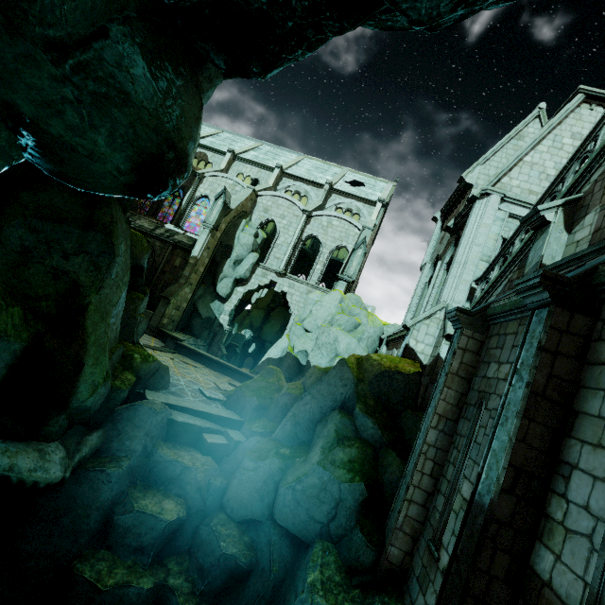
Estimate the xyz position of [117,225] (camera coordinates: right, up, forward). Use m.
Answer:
(-5.10, 2.13, 8.35)

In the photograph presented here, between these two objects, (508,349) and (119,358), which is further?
(119,358)

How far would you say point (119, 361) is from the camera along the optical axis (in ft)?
31.1

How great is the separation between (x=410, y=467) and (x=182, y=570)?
634cm

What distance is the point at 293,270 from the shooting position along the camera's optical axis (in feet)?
147

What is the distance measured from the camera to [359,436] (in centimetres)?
877

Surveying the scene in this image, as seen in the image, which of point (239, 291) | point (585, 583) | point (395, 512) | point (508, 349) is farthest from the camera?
point (239, 291)

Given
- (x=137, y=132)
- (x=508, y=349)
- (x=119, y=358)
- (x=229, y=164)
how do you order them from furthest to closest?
1. (x=229, y=164)
2. (x=119, y=358)
3. (x=508, y=349)
4. (x=137, y=132)

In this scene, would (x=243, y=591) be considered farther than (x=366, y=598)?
Yes

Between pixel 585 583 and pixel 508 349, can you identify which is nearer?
pixel 585 583

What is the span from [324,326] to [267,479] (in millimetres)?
12039

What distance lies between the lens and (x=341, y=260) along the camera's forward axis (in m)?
40.9

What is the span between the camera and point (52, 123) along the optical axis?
4789mm

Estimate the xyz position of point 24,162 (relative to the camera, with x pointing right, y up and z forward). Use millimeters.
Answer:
(-5533, 2790, 6012)

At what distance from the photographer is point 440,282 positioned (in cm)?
1566

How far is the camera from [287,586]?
7.08 metres

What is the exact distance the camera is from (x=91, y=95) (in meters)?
4.80

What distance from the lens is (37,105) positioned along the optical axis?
4500 millimetres

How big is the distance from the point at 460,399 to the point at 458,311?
81.5 inches

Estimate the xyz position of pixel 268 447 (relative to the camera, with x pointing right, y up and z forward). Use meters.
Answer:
(-1.03, -4.45, 9.27)

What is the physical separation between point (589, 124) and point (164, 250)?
27.0 metres

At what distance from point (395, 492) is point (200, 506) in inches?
215

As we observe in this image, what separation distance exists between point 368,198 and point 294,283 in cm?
1295
